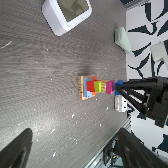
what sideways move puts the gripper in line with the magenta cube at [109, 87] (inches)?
right 3.9 in

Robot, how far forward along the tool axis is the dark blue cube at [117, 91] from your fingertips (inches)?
5.2 in

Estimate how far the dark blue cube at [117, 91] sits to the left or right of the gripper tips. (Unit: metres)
right 0.109 m

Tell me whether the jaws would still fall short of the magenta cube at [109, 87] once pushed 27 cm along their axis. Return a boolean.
false

